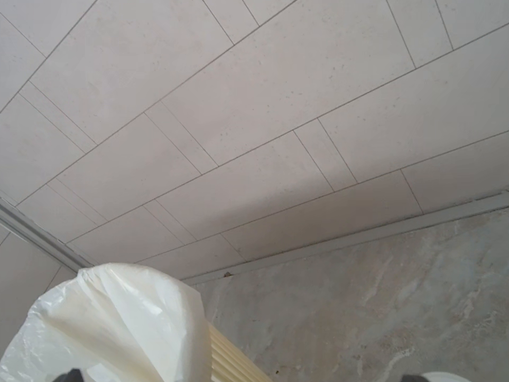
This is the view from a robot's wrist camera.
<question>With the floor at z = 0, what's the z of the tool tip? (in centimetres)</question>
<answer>around 34.1 centimeters</answer>
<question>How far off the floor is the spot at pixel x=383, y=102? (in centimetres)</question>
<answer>around 18.0 centimeters</answer>
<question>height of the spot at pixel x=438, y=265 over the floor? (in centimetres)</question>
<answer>around 0.0 centimeters</answer>
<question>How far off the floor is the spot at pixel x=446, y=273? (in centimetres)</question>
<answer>around 0.0 centimeters</answer>
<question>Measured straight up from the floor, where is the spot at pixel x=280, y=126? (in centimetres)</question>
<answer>around 21.5 centimeters</answer>
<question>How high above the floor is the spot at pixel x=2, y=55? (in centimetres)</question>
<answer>around 50.3 centimeters</answer>
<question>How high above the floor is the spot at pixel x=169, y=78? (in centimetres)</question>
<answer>around 34.7 centimeters</answer>
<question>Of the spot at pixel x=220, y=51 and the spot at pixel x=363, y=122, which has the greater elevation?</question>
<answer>the spot at pixel x=220, y=51</answer>
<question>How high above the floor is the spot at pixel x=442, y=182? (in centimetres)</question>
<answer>around 3.4 centimeters</answer>
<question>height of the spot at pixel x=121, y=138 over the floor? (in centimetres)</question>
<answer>around 32.3 centimeters</answer>
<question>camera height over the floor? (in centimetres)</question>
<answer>around 41.7 centimeters</answer>
